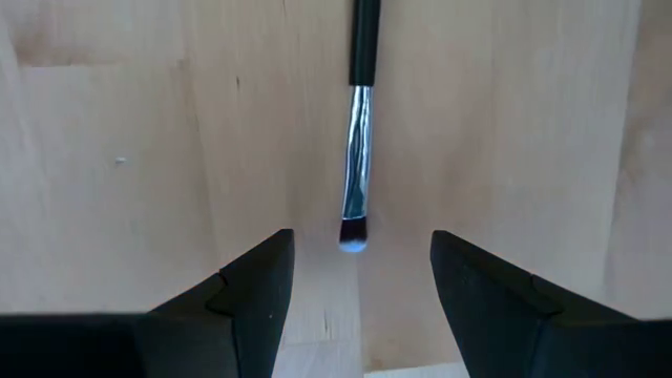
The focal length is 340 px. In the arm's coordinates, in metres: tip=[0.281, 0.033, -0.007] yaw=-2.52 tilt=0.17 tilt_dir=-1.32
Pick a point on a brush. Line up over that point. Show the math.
Brush: at (353, 159)
Where the gripper would land: (365, 239)
Error right in the image ≈ -0.004 m
Error up in the image ≈ 0.027 m
Image right, in the arm's axes = (cos(yaw), sin(yaw)) = (cos(-2.52), sin(-2.52)) = (-0.813, -0.582)
Image up, in the arm's axes = (-sin(yaw), cos(yaw)) = (0.582, -0.813)
Move = error right × image right + error up × image up = -0.004 × (-0.813, -0.582) + 0.027 × (0.582, -0.813) = (0.019, -0.020) m
New position = tip + move = (0.281, 0.033) + (0.019, -0.020) = (0.300, 0.013) m
Length of the move = √(0.019² + (-0.020)²) = 0.028 m
Already lined up (within 0.02 m)? 0.028 ≥ 0.02, so no
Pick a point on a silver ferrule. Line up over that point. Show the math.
Silver ferrule: at (360, 132)
Where the gripper would land: (365, 239)
Error right in the image ≈ -0.002 m
Error up in the image ≈ 0.035 m
Image right, in the arm's axes = (cos(yaw), sin(yaw)) = (cos(-2.52), sin(-2.52)) = (-0.813, -0.582)
Image up, in the arm's axes = (-sin(yaw), cos(yaw)) = (0.582, -0.813)
Move = error right × image right + error up × image up = -0.002 × (-0.813, -0.582) + 0.035 × (0.582, -0.813) = (0.022, -0.027) m
New position = tip + move = (0.281, 0.033) + (0.022, -0.027) = (0.303, 0.006) m
Length of the move = √(0.022² + (-0.027)²) = 0.035 m
Already lined up (within 0.02 m)? 0.035 ≥ 0.02, so no
